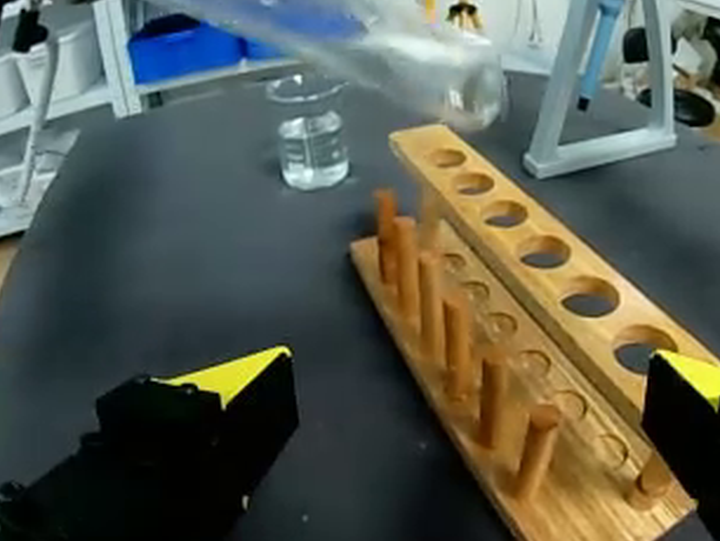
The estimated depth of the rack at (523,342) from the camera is 23.8 centimeters.
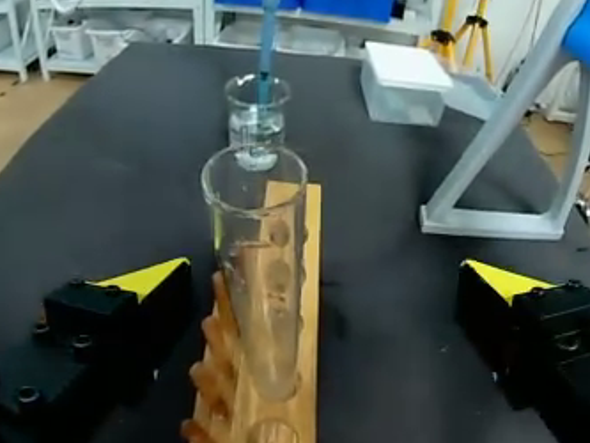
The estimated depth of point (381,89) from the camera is 43.8 centimeters.
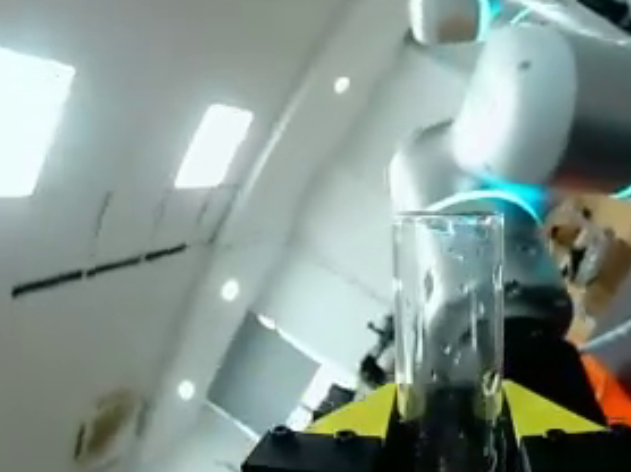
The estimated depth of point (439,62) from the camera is 490.9 centimeters.
